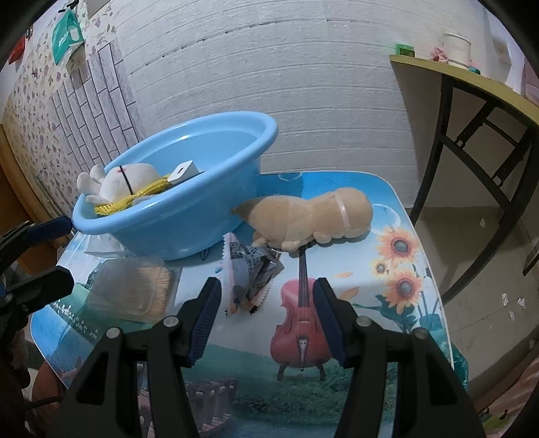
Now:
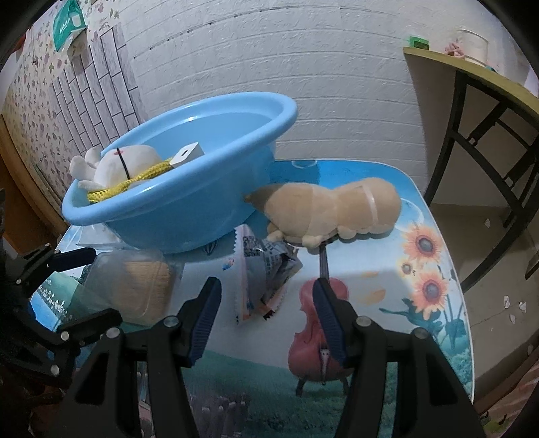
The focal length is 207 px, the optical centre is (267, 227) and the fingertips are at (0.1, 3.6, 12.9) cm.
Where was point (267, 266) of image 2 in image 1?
[249, 267]
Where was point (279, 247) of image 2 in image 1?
[261, 251]
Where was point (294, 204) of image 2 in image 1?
[273, 215]
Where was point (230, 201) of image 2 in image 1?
[221, 213]
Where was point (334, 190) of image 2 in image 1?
[310, 200]
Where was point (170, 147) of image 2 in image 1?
[166, 163]
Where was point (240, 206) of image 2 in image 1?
[229, 217]
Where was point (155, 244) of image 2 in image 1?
[156, 251]
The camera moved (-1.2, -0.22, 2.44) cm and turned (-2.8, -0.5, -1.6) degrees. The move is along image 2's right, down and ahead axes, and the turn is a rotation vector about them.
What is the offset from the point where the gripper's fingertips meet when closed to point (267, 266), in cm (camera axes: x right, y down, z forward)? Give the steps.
Same point in image 1: (249, 267)
Lens distortion: small
Without the rotation = (249, 267) rotated by (2.8, 0.5, 1.6) degrees = (250, 256)
Disparity in x = 250 - 267 = -17 px
Pixels from centre = 250 - 267 = -17 px
Depth = (focal length × move right - pixels from centre × move ahead) / disparity = (207 × (-1.2) - (-17) × 2.44) / (-17) = (-248.4 - (-41.48)) / (-17) = -206.92 / (-17) = 12.2 cm
Right of the camera = (x - centre x) × depth / focal length = (267 - 267) × 12.2 / 207 = 0.0 cm
Down from the camera = (y - centre y) × depth / focal length = (266 - 227) × 12.2 / 207 = 2.3 cm
Offset = (right, down, depth) - fingertips = (0.0, 2.3, 12.2) - (0.1, 3.6, 12.9) = (-0.1, -1.3, -0.7) cm
Between the fingers? maybe
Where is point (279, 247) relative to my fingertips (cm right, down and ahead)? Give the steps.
Same point in image 1: (261, 251)
Lens distortion: small
Without the rotation = (261, 251) rotated by (2.8, 0.5, 1.6) degrees = (262, 241)
Disparity in x = 262 - 279 = -17 px
Pixels from centre = 262 - 267 = -5 px
Depth = (focal length × move right - pixels from centre × move ahead) / disparity = (207 × (-1.2) - (-5) × 2.44) / (-17) = (-248.4 - (-12.2)) / (-17) = -236.2 / (-17) = 13.9 cm
Right of the camera = (x - centre x) × depth / focal length = (279 - 267) × 13.9 / 207 = 0.8 cm
Down from the camera = (y - centre y) × depth / focal length = (247 - 227) × 13.9 / 207 = 1.3 cm
Offset = (right, down, depth) - fingertips = (0.8, 1.3, 13.9) - (0.1, 3.6, 12.9) = (0.7, -2.3, 1.0) cm
Between the fingers? no
